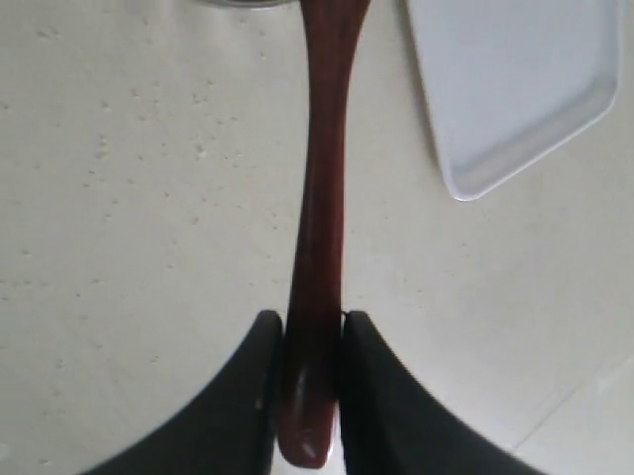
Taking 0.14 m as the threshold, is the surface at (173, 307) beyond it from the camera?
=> yep
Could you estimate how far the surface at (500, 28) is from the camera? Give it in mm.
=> Somewhere near 349 mm.
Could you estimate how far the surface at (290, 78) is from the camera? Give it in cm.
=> Close to 28.7 cm.
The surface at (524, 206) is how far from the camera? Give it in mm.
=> I'd say 429 mm.
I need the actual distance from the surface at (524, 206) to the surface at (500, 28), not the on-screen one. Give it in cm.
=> I get 15.7 cm.
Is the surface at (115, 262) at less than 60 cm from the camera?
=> yep
